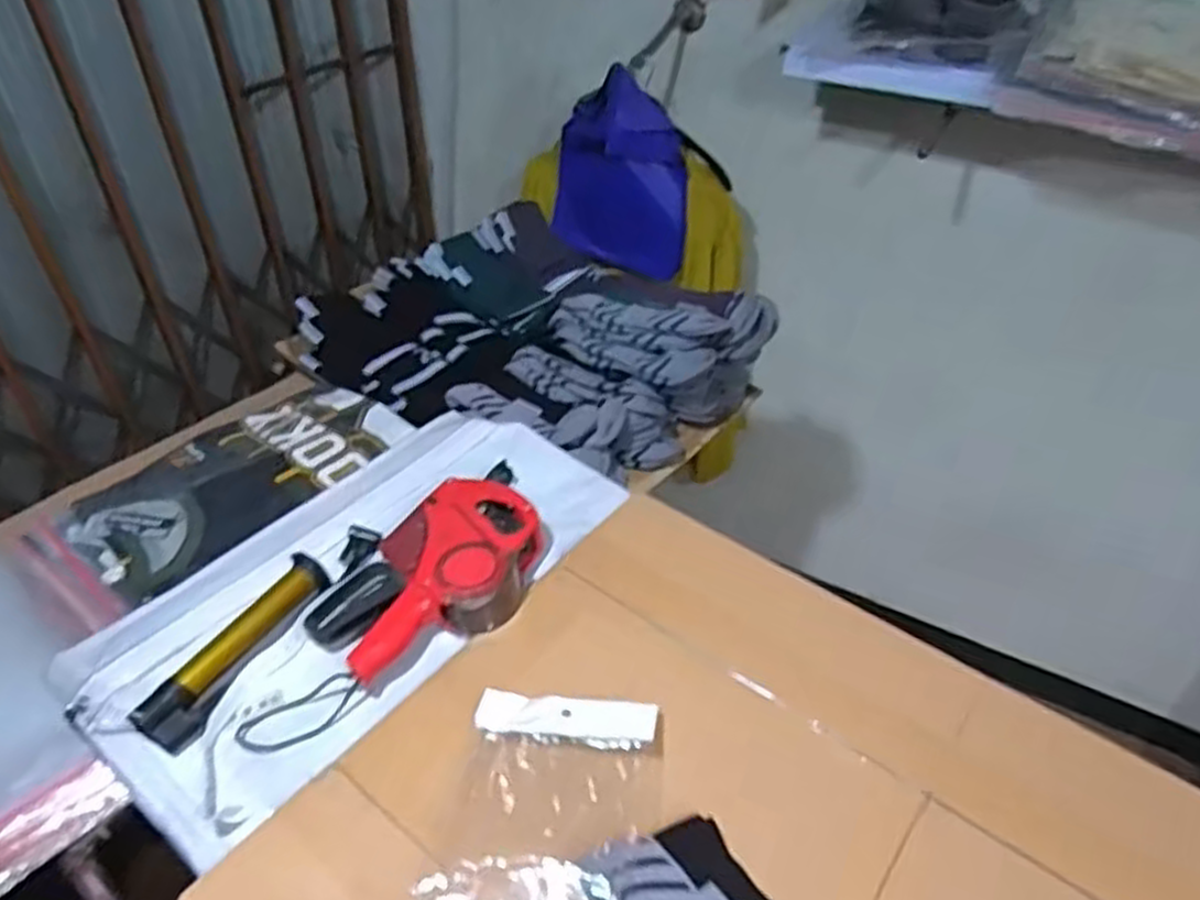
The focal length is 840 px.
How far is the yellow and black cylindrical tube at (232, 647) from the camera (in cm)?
69.8
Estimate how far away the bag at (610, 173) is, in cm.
144.9
